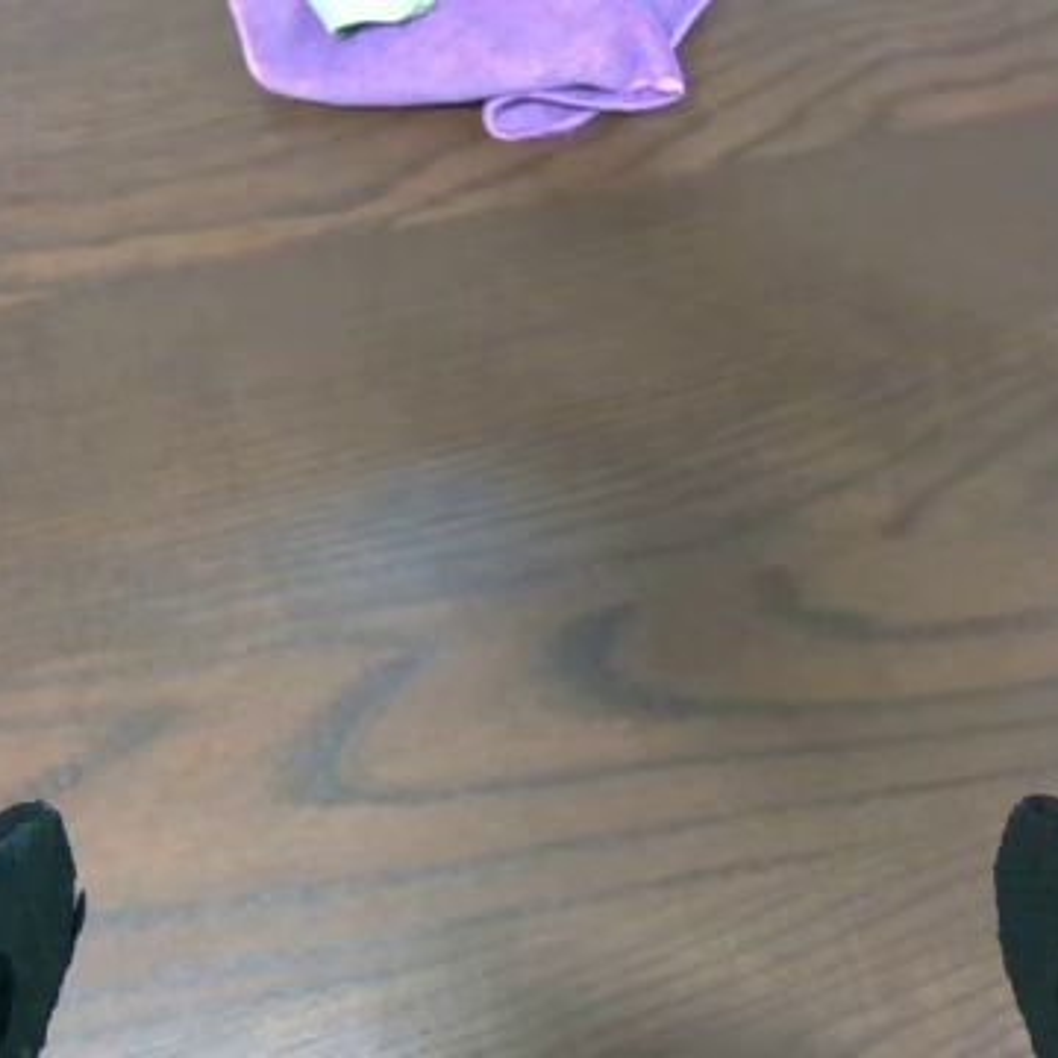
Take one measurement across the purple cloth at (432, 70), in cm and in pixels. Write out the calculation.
Real size ≈ 18.1 cm
Edges: (254, 70), (680, 70)
Size in the image = 680 - 254 = 426 px
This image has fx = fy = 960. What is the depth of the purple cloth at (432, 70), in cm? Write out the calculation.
Depth = focal length × real size / size in the image = 960 × 18.1 / 426 = 40.8 cm
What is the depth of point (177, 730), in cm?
31.6
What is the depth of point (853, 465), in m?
0.354
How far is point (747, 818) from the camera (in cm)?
30.7
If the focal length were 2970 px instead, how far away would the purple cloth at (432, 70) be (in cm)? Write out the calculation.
Depth = focal length × real size / size in the image = 2970 × 18.1 / 426 = 126.2 cm
